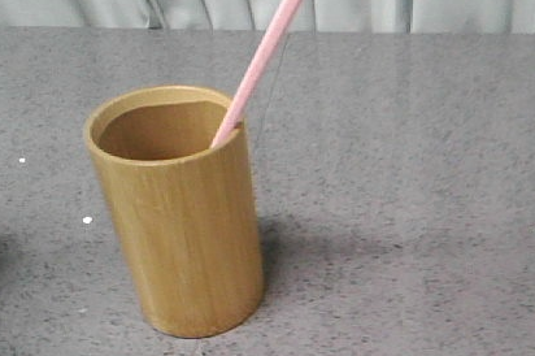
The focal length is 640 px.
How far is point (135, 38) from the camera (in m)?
0.72
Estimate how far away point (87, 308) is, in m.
0.42
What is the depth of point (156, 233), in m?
0.34
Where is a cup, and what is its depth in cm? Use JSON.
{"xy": [181, 196], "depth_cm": 32.5}
